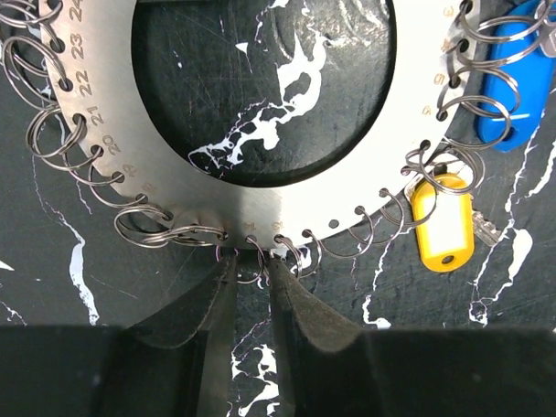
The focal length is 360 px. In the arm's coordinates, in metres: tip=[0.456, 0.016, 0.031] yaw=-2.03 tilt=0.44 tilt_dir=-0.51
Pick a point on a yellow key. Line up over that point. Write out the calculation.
Yellow key: pixel (444, 237)
Going straight down, the gripper lands at: (251, 255)
Error right in the image: about 0.081 m
Error up in the image: about 0.010 m
Image right, in the arm's axes = (cos(yaw), sin(yaw)) = (cos(-2.03), sin(-2.03)) = (-0.443, -0.896)
Image up, in the arm's axes = (-sin(yaw), cos(yaw)) = (0.896, -0.443)
Move = error right * image right + error up * image up = 0.081 * (-0.443, -0.896) + 0.010 * (0.896, -0.443) = (-0.027, -0.077) m
Target = tip + move = (0.456, 0.016) + (-0.027, -0.077) = (0.429, -0.061) m
Length of the move = sqrt((-0.027)^2 + (-0.077)^2) = 0.082 m
Lined up before the move (within 0.02 m)? 0.082 >= 0.02, so no
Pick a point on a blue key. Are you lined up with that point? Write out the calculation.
Blue key: pixel (532, 72)
Going straight down, the gripper lands at: (251, 255)
Error right in the image: about 0.096 m
Error up in the image: about 0.075 m
Image right, in the arm's axes = (cos(yaw), sin(yaw)) = (cos(-2.03), sin(-2.03)) = (-0.443, -0.896)
Image up, in the arm's axes = (-sin(yaw), cos(yaw)) = (0.896, -0.443)
Move = error right * image right + error up * image up = 0.096 * (-0.443, -0.896) + 0.075 * (0.896, -0.443) = (0.025, -0.119) m
Target = tip + move = (0.456, 0.016) + (0.025, -0.119) = (0.481, -0.103) m
Length of the move = sqrt(0.025^2 + (-0.119)^2) = 0.122 m
Lined up (within 0.02 m)? 0.122 >= 0.02, so no
